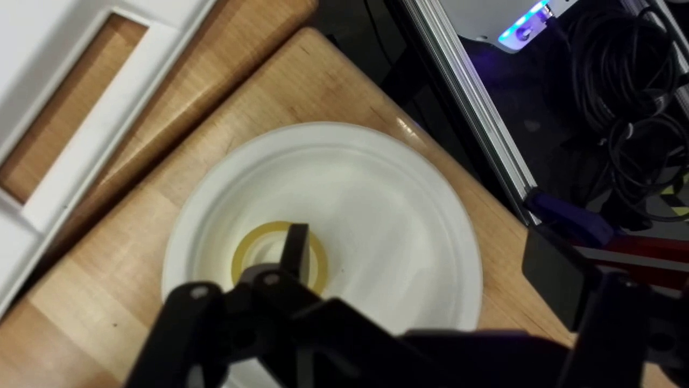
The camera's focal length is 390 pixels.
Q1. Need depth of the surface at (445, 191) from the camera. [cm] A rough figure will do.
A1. about 20 centimetres

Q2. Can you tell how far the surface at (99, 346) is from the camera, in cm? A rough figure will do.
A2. about 20 centimetres

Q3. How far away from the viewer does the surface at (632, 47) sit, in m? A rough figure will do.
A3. about 0.41 metres

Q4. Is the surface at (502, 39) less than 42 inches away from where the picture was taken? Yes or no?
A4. yes

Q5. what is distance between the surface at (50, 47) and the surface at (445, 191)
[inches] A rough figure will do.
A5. about 8 inches

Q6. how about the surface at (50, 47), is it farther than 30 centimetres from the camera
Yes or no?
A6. no

